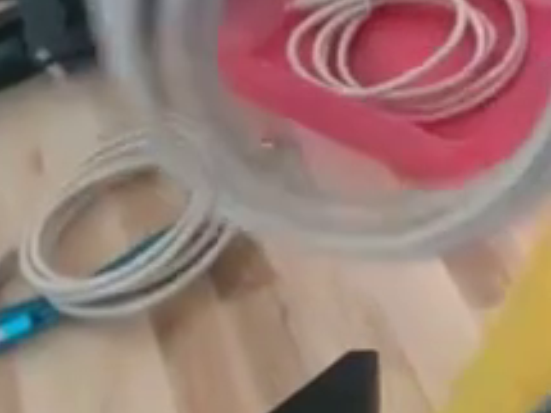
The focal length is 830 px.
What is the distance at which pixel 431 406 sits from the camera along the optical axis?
1.434 feet

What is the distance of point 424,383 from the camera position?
44.6 centimetres

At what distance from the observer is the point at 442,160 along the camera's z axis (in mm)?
494

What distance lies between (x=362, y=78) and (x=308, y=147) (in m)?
0.064

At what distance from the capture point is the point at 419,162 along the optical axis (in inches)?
20.24

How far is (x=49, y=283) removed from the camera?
0.542 meters

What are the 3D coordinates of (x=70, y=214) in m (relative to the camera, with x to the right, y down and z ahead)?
(-0.136, 0.006, 0.604)

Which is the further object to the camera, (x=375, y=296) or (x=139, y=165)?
(x=139, y=165)

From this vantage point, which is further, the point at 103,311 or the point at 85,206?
the point at 85,206

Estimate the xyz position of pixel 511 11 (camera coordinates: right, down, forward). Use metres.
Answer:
(0.164, -0.136, 0.571)

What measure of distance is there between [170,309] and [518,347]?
21.6 cm

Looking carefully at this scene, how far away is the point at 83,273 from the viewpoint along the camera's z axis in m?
0.570

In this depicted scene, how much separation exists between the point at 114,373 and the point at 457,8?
0.314m

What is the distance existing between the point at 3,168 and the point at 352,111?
0.895 feet

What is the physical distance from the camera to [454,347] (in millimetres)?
452

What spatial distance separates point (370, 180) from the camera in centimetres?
54.1

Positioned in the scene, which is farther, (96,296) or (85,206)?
(85,206)

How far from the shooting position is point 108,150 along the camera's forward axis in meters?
0.615

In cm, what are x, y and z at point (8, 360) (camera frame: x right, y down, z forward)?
(-16.1, 9.6, 55.0)

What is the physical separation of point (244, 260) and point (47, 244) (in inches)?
5.48

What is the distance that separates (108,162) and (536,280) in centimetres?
31.0
